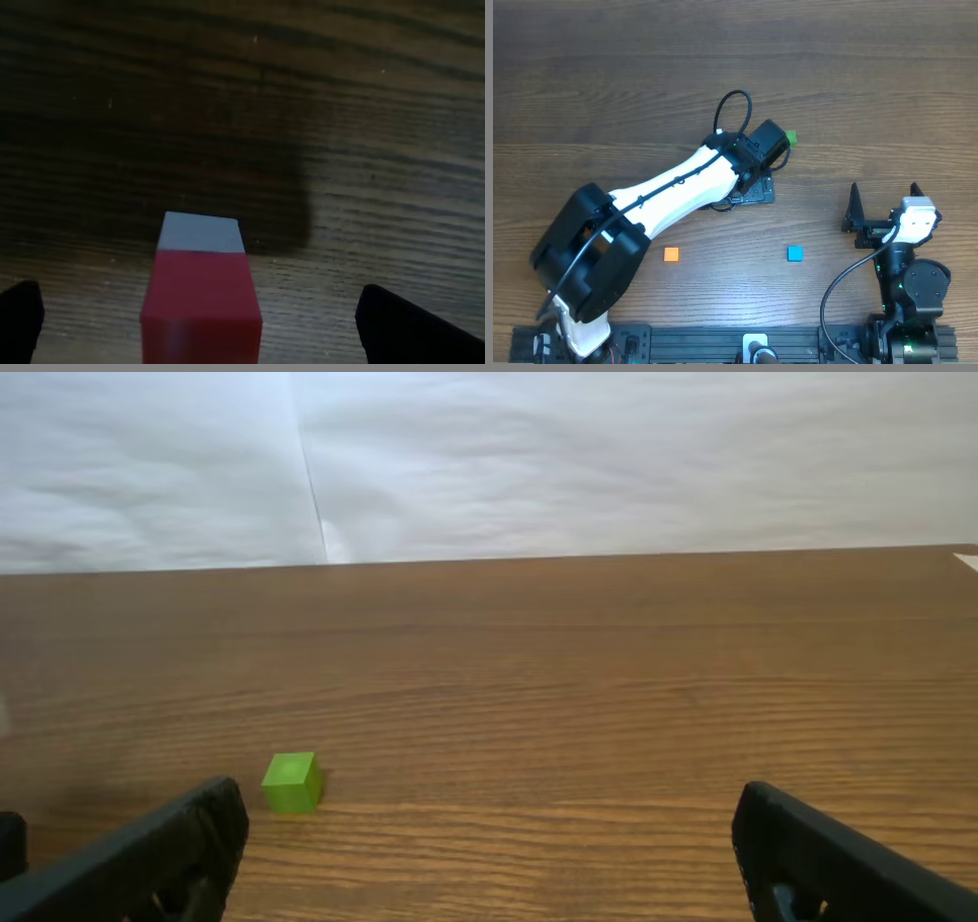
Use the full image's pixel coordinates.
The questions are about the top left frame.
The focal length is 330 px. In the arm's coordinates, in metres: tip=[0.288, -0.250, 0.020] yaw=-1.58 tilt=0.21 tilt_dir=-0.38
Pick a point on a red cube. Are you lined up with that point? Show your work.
Red cube: pixel (200, 297)
Where the gripper would land: (194, 259)
Error right in the image ≈ 0.000 m
Error up in the image ≈ 0.017 m (measured in the arm's xy plane; from this camera angle, the point appears below the landing spot)
Image right, in the arm's axes = (cos(yaw), sin(yaw)) = (cos(-1.58), sin(-1.58)) = (-0.009, -1.000)
Image up, in the arm's axes = (-sin(yaw), cos(yaw)) = (1.000, -0.009)
Move = error right × image right + error up × image up = 0.000 × (-0.009, -1.000) + 0.017 × (1.000, -0.009) = (0.017, 0.000) m
Target = tip + move = (0.288, -0.250) + (0.017, 0.000) = (0.305, -0.250) m
Length of the move = √(0.017² + 0.000²) = 0.017 m
Lined up (within 0.02 m)? 0.017 < 0.02, so yes
